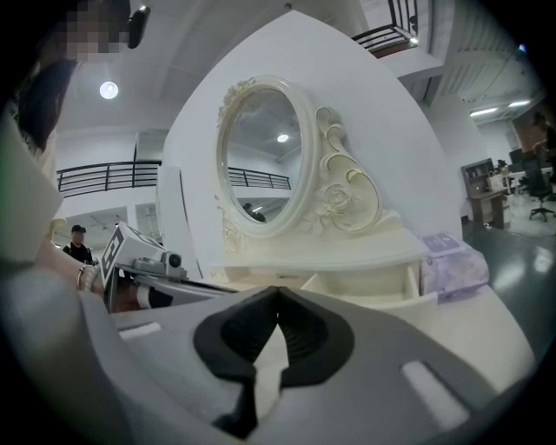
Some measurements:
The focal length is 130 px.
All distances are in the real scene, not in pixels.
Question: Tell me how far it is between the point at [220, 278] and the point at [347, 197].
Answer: Around 553 mm, point to point.

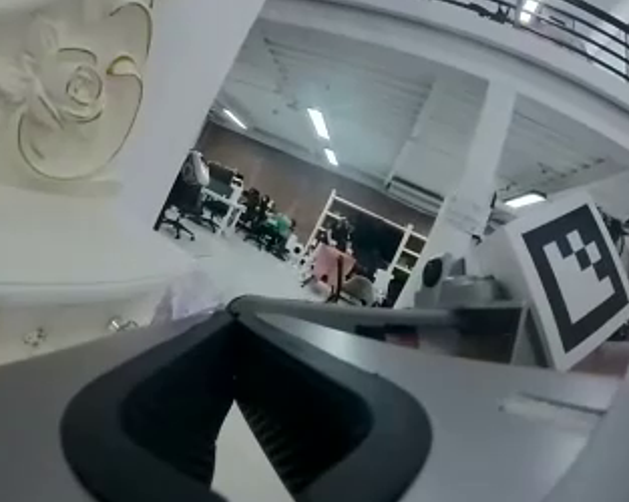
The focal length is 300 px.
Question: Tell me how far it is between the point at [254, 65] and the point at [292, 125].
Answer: Around 1108 mm, point to point.

